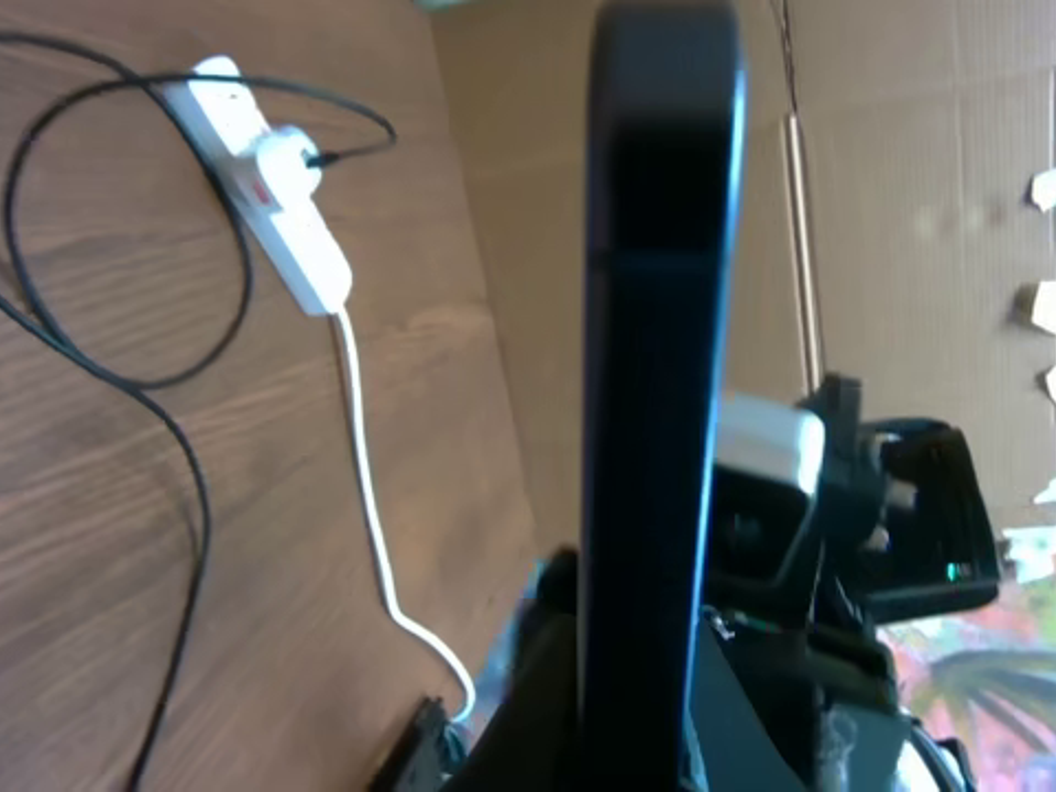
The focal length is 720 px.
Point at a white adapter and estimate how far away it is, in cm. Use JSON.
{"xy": [258, 155], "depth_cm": 50.5}
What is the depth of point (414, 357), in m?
0.794
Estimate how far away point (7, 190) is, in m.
0.378
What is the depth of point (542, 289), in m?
1.016
